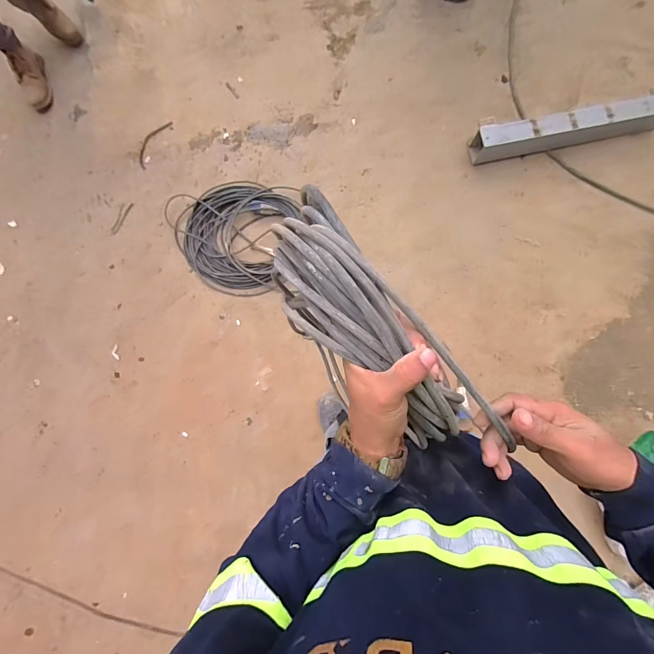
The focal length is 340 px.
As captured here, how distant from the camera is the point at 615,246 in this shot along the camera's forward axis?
1.357m

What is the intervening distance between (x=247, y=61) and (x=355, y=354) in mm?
1679

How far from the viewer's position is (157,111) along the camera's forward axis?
4.931 feet

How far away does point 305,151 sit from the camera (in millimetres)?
1466

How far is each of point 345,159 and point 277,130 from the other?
1.031 ft

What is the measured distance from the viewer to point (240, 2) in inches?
59.32

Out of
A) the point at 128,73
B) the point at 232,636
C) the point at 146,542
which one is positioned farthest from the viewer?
the point at 128,73

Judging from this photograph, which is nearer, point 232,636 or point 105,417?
point 232,636

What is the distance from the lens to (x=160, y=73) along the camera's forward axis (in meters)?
1.506

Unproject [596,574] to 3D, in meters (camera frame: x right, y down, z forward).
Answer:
(0.182, 0.167, 0.228)

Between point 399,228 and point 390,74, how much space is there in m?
0.679

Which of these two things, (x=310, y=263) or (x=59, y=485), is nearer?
(x=310, y=263)

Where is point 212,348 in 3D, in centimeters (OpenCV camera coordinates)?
(-47.3, 9.2, 142.0)

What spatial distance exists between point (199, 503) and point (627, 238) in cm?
197.1

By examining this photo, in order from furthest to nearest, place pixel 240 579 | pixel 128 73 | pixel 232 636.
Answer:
pixel 128 73 > pixel 240 579 > pixel 232 636

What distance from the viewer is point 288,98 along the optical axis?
1.475 meters

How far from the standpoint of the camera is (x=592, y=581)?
0.721 feet

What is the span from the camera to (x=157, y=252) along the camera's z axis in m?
1.451

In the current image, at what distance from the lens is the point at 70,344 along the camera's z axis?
4.629 ft

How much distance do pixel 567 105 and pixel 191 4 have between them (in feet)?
5.381

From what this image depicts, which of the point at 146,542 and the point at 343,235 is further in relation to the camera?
the point at 146,542

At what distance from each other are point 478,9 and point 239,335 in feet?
5.538

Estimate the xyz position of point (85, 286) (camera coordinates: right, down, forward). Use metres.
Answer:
(-1.009, -0.166, 1.447)
